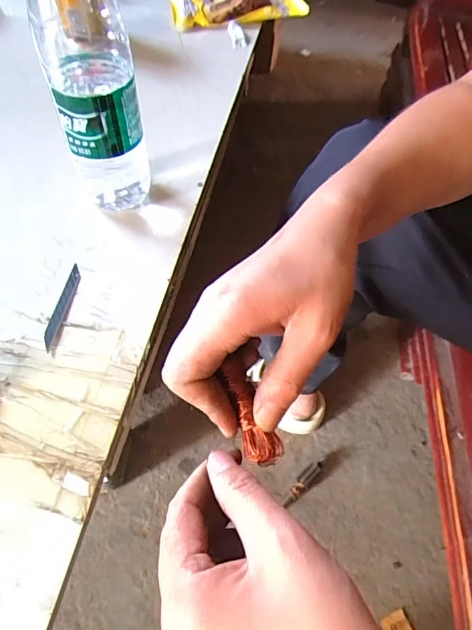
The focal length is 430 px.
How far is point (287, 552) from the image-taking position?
0.611ft

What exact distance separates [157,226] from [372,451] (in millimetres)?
554

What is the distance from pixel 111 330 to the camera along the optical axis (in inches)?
12.86

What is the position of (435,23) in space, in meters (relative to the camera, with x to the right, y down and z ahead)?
(0.499, -0.730, 1.016)

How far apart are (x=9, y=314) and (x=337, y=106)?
129.9cm

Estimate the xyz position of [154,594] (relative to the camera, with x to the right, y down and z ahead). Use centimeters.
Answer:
(-11.1, 37.3, 62.7)

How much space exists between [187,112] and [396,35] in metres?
1.504

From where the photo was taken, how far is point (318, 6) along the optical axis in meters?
1.657

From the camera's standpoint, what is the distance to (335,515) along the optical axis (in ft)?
2.275

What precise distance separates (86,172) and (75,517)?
28.7 cm

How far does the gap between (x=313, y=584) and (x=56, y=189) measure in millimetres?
367

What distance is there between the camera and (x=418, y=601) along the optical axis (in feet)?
2.132

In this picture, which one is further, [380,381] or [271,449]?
[380,381]

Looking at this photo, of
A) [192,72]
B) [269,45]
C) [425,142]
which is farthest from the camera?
[269,45]

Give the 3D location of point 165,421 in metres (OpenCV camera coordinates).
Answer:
(-0.119, 0.175, 0.748)

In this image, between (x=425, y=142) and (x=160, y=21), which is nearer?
(x=425, y=142)

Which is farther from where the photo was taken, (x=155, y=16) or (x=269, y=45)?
(x=269, y=45)

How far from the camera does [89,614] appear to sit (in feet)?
1.991

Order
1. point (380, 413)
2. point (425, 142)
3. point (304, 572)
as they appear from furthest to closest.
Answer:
point (380, 413) → point (425, 142) → point (304, 572)

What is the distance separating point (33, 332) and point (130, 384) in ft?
0.281

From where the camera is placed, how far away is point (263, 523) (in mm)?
197

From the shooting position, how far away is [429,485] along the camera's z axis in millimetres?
721

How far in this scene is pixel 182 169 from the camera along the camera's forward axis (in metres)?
0.429
